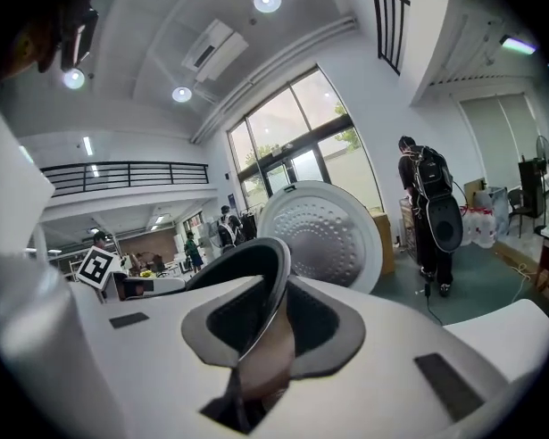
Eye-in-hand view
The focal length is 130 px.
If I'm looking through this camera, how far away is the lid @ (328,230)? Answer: The lid @ (328,230) sits about 9.0 in away.
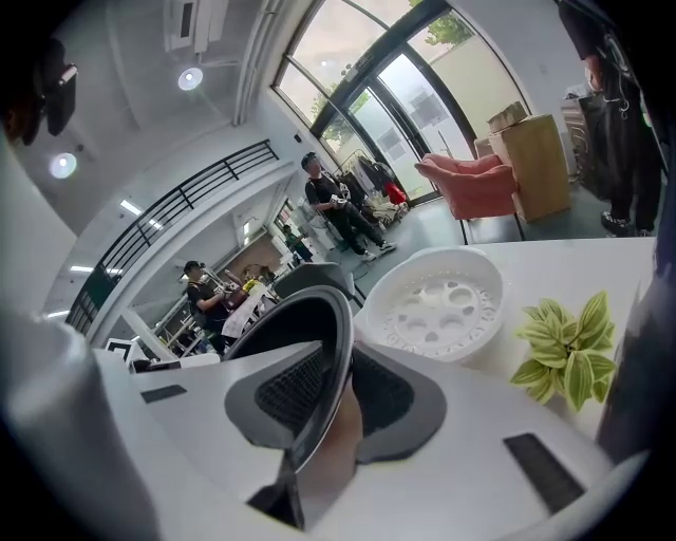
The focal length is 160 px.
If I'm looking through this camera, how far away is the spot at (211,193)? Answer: The spot at (211,193) sits about 119.4 in away.
